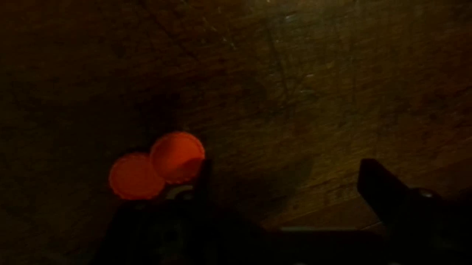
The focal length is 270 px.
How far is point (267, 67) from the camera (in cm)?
15.2
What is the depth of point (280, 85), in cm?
15.9
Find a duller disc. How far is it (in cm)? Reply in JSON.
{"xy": [135, 177], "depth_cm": 15.5}
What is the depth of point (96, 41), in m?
0.127
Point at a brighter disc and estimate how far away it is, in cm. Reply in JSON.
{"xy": [176, 156], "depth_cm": 15.2}
